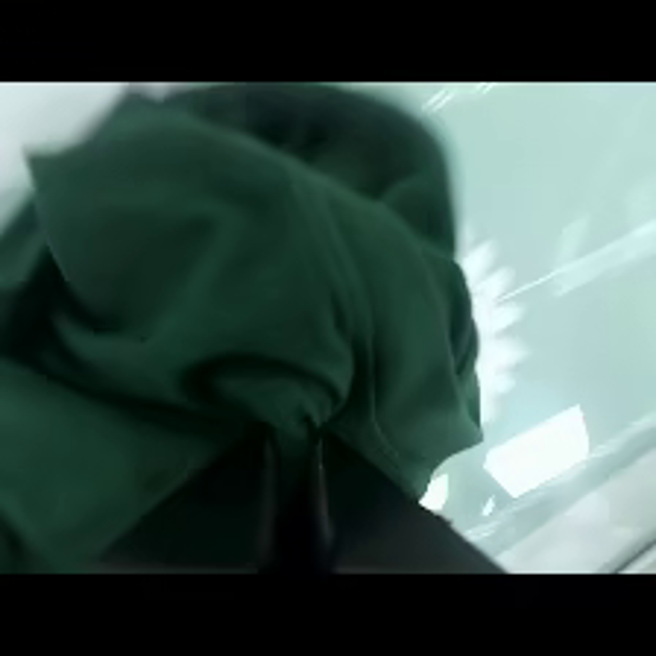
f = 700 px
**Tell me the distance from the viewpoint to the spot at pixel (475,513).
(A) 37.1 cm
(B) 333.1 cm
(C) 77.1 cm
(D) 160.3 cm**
(A) 37.1 cm

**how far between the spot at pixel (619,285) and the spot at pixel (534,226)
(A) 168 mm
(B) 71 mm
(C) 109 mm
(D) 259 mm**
(B) 71 mm

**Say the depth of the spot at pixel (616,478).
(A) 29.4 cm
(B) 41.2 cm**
(B) 41.2 cm

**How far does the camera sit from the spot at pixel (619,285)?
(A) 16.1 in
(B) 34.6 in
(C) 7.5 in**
(A) 16.1 in

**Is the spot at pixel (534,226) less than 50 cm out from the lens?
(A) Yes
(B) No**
(A) Yes

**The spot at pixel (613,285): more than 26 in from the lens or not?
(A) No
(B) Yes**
(A) No

